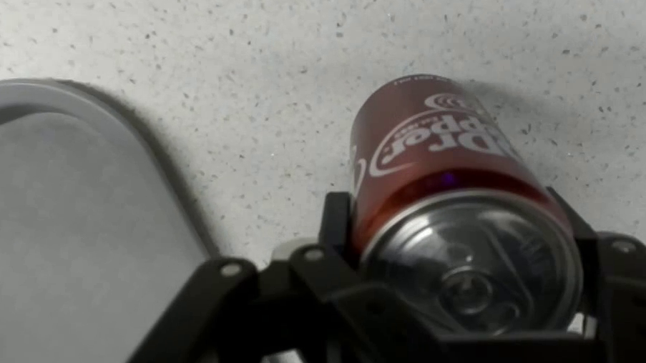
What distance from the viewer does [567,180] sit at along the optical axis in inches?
10.08

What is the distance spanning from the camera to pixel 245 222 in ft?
0.926

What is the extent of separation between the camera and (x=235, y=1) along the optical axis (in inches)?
9.01

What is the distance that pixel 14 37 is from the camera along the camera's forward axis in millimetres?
245

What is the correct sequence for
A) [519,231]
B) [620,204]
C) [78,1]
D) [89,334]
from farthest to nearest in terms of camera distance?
1. [89,334]
2. [620,204]
3. [78,1]
4. [519,231]

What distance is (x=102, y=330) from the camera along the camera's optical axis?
0.320 m

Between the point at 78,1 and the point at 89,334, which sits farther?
the point at 89,334

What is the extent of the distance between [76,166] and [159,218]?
0.049 meters

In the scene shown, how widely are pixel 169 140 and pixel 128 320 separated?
121 mm

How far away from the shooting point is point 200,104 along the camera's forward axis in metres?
0.253

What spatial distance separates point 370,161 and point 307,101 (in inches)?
3.83

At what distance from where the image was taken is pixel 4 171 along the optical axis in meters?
0.275

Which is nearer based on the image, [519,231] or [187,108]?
[519,231]

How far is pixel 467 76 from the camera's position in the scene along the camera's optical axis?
236 millimetres

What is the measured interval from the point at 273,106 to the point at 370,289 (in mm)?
165

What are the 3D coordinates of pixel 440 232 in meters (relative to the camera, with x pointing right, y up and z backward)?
(0.028, -0.012, -0.125)

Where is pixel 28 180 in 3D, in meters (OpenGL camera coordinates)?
(-0.152, 0.001, -0.277)

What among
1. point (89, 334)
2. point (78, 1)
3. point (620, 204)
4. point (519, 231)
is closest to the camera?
point (519, 231)

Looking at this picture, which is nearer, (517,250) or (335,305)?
(335,305)

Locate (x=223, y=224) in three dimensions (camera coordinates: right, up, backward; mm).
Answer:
(-53, -23, -284)

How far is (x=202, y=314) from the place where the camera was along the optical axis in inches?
4.04

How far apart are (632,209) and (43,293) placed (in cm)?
32.7
